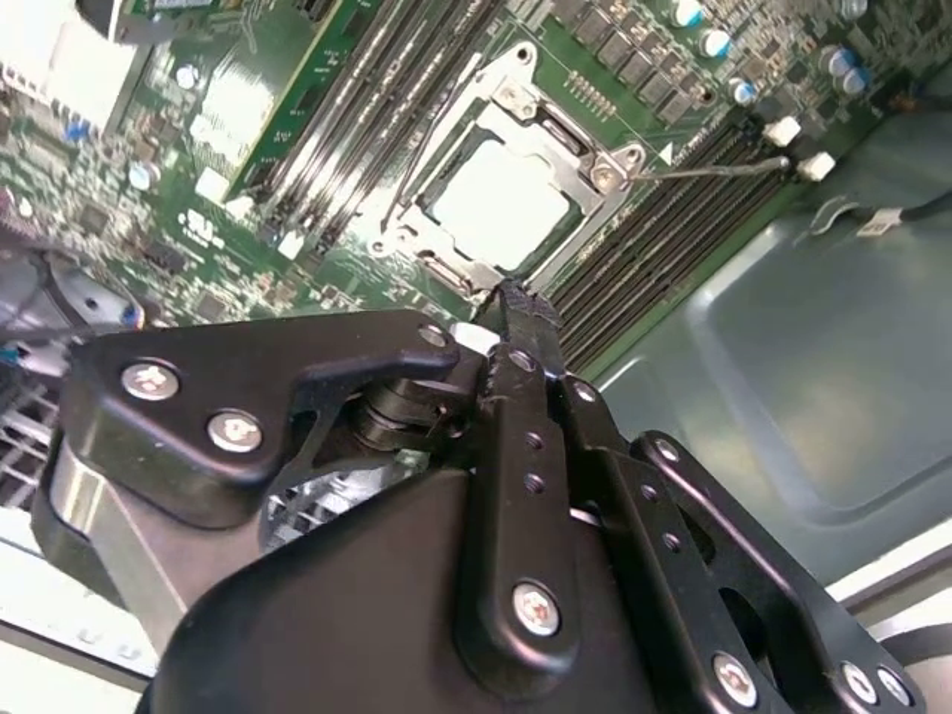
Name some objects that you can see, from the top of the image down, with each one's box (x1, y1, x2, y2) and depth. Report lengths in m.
1. green motherboard: [0, 0, 952, 376], 0.209 m
2. black cable: [836, 190, 952, 225], 0.178 m
3. black cable: [46, 268, 88, 326], 0.265 m

